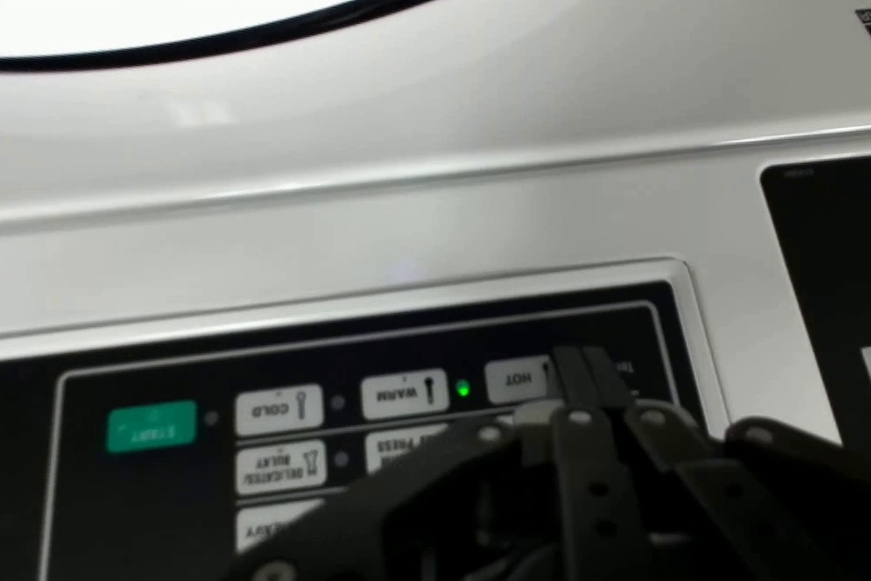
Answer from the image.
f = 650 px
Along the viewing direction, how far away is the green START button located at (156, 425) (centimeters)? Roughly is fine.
17 centimeters.
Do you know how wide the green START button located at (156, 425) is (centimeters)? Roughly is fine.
1 centimeter.
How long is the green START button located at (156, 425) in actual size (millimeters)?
23 millimeters.
